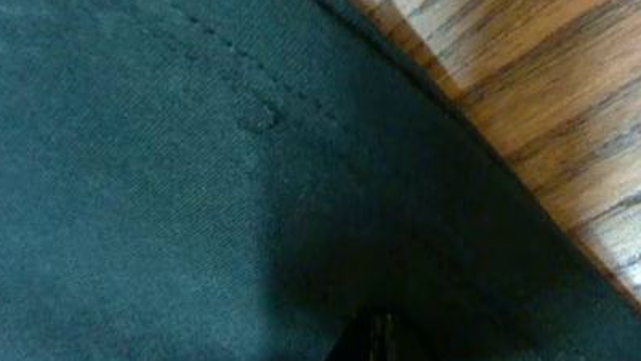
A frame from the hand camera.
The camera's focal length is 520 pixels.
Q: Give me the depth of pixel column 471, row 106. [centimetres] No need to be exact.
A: 8 centimetres
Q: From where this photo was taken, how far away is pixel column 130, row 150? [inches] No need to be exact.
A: 4 inches
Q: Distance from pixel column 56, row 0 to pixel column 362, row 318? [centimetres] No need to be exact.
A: 7 centimetres
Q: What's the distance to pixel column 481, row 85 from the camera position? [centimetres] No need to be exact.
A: 7 centimetres
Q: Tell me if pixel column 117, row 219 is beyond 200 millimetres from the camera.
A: No
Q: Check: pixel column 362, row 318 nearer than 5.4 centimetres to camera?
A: No
